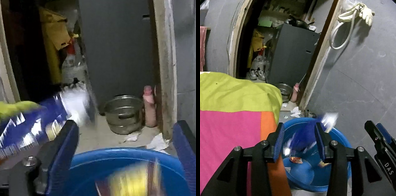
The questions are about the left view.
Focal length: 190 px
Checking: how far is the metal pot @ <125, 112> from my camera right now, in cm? Somewhere near 104.3 cm.
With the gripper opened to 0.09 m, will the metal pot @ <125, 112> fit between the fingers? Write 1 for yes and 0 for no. 0
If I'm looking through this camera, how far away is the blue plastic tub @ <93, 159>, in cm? Depth: 32.4 cm.
